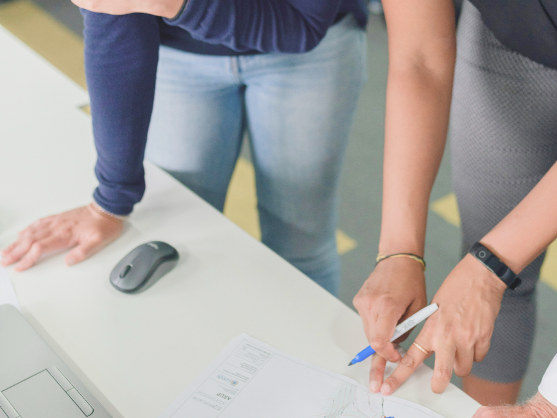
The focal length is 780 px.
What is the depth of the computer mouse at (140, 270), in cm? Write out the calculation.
Opposite edges: (115, 288), (170, 245)
True size ~ 8.9 cm
Size in pixels = sqrt((170 - 115)**2 + (288 - 245)**2) = 70 px
Distance = focal length * true size / size in pixels = 780 * 8.9 / 70 = 99.2 cm
